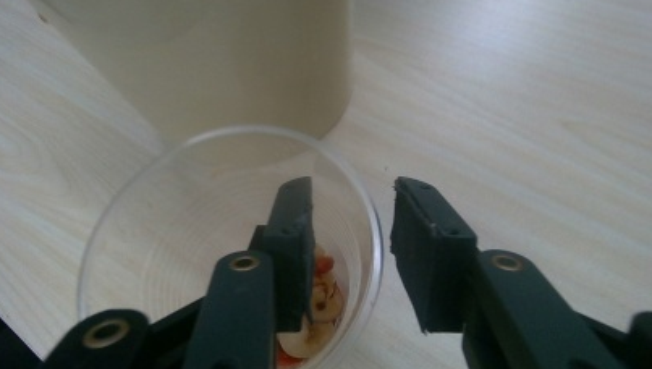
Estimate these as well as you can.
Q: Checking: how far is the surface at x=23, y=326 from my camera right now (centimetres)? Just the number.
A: 17
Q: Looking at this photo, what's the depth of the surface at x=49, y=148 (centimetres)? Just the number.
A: 22
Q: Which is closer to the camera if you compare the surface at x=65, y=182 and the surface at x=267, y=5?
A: surface at x=267, y=5
